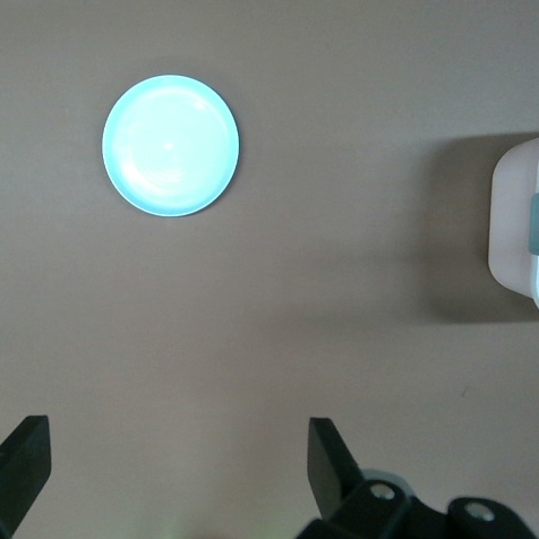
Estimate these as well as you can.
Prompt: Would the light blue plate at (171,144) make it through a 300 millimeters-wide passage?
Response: yes

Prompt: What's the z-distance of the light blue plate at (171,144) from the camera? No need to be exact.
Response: ~24 inches

